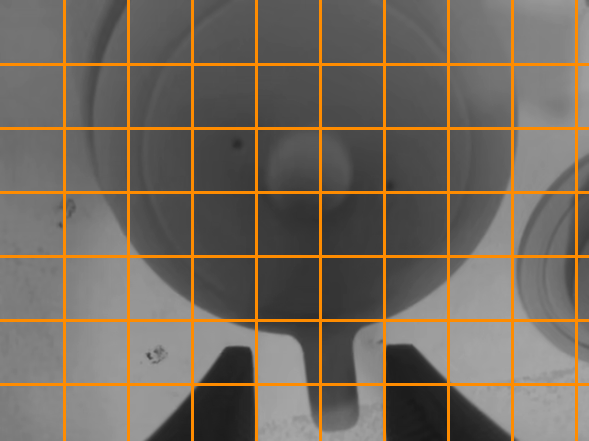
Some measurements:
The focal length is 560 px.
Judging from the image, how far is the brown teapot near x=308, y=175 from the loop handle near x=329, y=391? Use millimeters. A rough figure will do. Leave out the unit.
51

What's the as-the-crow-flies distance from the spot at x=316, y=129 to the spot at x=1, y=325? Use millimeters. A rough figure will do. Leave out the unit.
135

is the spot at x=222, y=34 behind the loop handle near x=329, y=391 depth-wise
no

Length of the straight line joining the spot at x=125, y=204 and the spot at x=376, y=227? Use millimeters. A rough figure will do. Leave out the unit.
49

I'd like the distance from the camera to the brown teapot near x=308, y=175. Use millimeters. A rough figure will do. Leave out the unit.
94

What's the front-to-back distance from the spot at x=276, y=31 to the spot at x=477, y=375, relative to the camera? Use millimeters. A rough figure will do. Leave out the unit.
103

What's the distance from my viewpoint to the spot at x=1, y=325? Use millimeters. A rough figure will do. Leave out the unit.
176

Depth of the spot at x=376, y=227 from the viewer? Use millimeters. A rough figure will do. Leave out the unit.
100

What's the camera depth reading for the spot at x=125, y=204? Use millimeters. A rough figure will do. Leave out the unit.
109

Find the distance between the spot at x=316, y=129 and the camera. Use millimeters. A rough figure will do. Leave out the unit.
93

